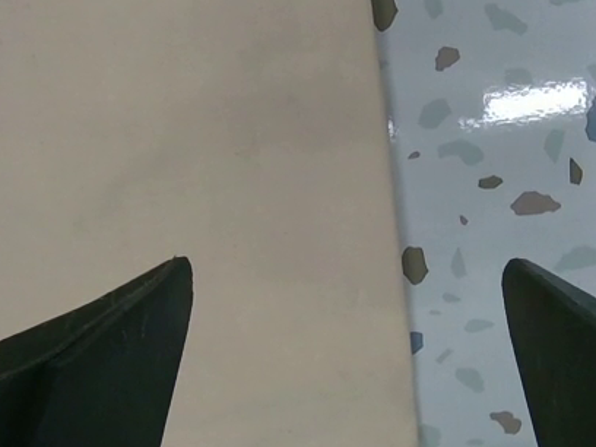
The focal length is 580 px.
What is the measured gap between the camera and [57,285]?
1.011 ft

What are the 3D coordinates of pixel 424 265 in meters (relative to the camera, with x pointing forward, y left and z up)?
(0.268, -0.060, -0.020)

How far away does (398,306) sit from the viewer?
0.915 feet

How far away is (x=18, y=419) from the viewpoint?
3.03 inches

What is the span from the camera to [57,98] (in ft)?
0.858

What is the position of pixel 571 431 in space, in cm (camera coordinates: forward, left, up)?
(10.2, -5.0, -3.8)

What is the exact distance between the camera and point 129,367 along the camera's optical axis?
0.112 metres

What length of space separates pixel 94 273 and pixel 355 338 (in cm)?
13.6

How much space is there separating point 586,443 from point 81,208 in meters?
0.248

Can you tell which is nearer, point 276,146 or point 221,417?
point 276,146

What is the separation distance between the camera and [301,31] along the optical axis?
0.755ft

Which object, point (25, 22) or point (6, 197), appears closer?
point (25, 22)

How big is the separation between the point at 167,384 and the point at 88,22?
0.173 metres

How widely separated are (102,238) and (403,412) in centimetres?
17.9

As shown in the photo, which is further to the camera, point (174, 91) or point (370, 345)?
point (370, 345)

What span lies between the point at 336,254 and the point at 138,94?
0.374 feet

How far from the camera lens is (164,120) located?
257 millimetres

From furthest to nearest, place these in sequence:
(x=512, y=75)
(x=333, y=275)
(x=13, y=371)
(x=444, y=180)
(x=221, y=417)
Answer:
(x=221, y=417) > (x=333, y=275) > (x=444, y=180) > (x=512, y=75) > (x=13, y=371)

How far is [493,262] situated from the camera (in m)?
0.261

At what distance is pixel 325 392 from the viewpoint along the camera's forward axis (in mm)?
311

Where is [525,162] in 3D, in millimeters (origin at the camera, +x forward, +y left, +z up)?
(238, -98, 26)

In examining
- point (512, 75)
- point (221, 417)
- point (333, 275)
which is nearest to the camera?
point (512, 75)

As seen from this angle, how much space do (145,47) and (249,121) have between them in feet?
0.172
